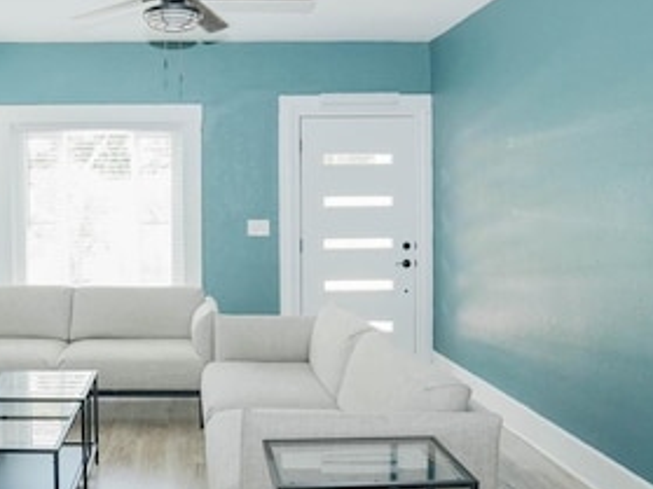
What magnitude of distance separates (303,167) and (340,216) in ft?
1.56

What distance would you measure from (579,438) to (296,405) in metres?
1.45

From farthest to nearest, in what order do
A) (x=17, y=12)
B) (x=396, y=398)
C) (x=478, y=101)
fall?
1. (x=478, y=101)
2. (x=17, y=12)
3. (x=396, y=398)

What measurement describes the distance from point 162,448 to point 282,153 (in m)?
2.49

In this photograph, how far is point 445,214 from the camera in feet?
17.7

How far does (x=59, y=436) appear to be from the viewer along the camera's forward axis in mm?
2683

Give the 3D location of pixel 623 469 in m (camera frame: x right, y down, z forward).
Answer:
(1.25, 0.98, 3.42)

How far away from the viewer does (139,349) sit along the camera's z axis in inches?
166

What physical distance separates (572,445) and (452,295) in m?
1.66

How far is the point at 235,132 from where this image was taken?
531 cm

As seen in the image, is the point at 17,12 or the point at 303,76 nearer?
the point at 17,12

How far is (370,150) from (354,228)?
2.00 ft

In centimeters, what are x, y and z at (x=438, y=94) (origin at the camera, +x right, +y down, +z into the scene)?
(80, -114, 550)

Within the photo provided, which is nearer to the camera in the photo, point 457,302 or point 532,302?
point 532,302

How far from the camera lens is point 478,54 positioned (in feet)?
15.8

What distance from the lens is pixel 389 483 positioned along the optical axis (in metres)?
1.88

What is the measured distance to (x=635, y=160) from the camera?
332 cm

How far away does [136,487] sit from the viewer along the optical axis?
322cm

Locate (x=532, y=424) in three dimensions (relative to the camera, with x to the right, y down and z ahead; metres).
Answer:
(1.09, 0.99, 4.23)

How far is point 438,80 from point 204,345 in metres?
2.76

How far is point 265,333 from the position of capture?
412cm

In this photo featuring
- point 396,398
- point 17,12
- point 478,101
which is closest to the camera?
point 396,398

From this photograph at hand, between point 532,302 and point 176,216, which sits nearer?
point 532,302
